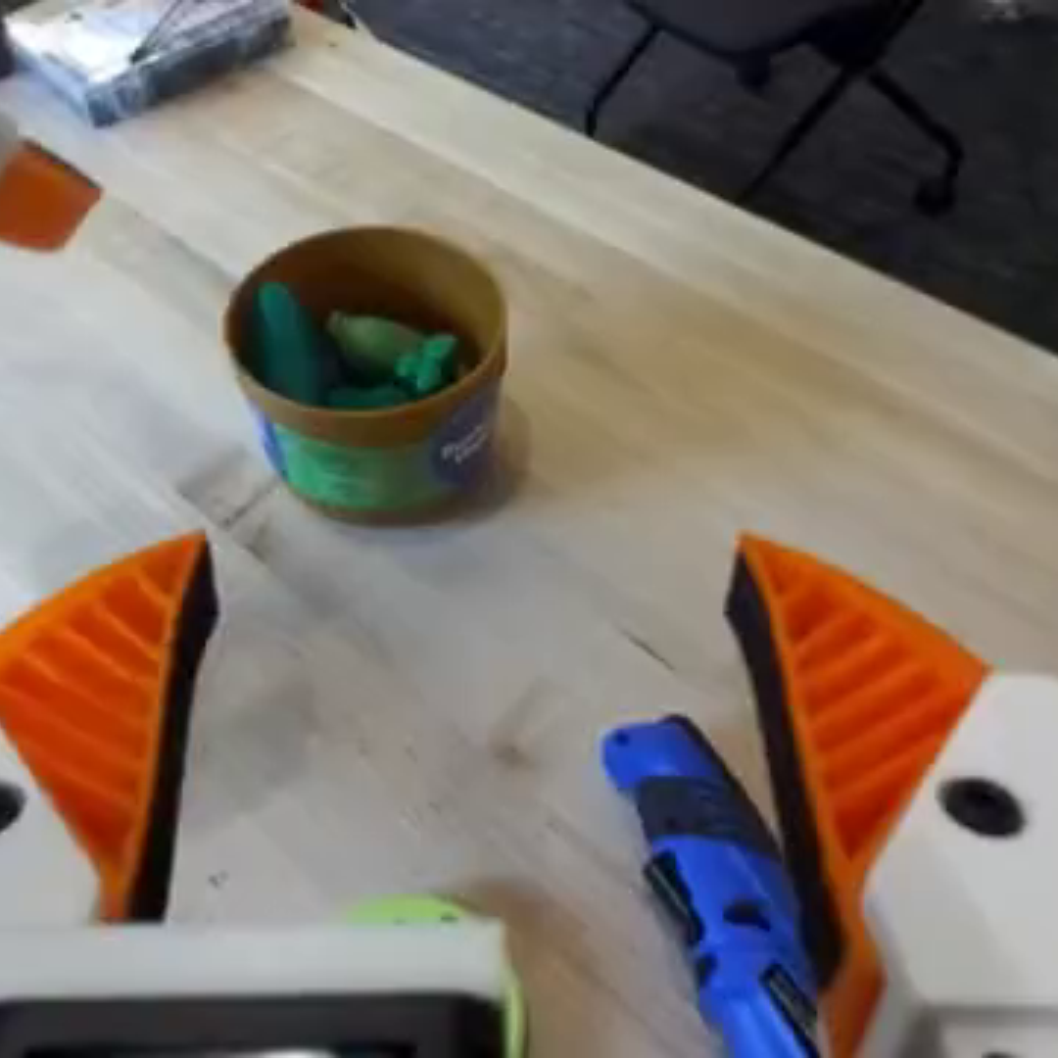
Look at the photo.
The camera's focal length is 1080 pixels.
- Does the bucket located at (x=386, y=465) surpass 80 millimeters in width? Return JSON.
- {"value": true}
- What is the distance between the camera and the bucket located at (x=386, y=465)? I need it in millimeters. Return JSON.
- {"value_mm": 517}
